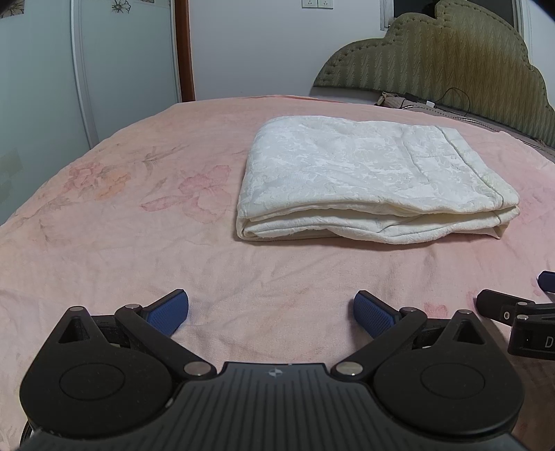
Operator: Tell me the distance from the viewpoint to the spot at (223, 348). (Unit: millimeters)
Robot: 129 millimeters, roughly.
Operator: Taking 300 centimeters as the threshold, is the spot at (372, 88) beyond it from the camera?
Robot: No.
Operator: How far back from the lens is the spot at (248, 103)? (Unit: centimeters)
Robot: The camera is 50.6 centimeters from the spot at (248, 103).
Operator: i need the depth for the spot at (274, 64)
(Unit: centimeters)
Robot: The camera is 130.2 centimeters from the spot at (274, 64).
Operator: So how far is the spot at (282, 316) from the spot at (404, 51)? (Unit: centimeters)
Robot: Close to 161.9 centimeters.
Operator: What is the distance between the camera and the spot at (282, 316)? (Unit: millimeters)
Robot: Somewhere near 145 millimeters.
